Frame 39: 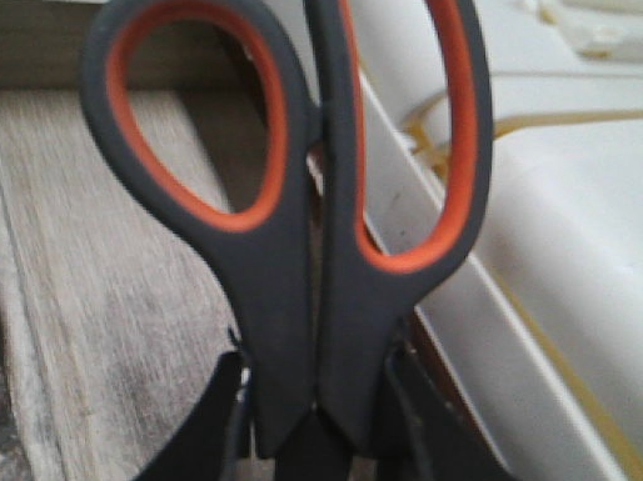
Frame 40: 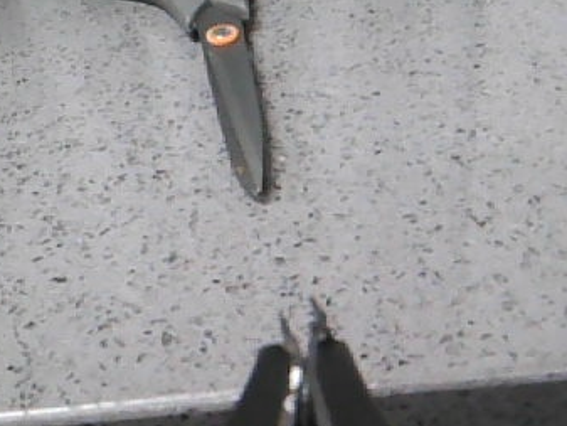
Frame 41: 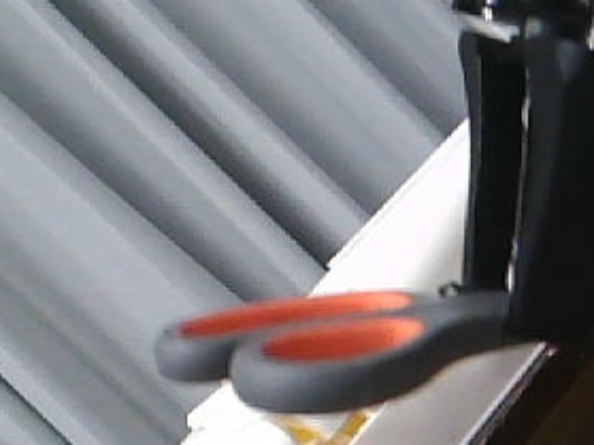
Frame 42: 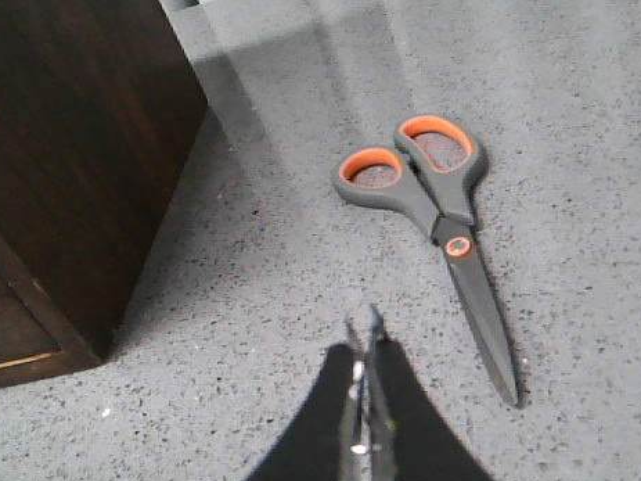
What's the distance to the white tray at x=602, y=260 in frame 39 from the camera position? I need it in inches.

5.4 inches

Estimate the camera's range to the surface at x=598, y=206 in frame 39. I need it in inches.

5.7 inches

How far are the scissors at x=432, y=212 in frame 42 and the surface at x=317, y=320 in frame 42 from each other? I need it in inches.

2.9 inches

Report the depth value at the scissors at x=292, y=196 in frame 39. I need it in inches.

3.9 inches

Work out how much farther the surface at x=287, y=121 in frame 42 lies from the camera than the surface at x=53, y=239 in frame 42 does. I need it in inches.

5.9 inches

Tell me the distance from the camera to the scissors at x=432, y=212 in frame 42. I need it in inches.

12.3 inches

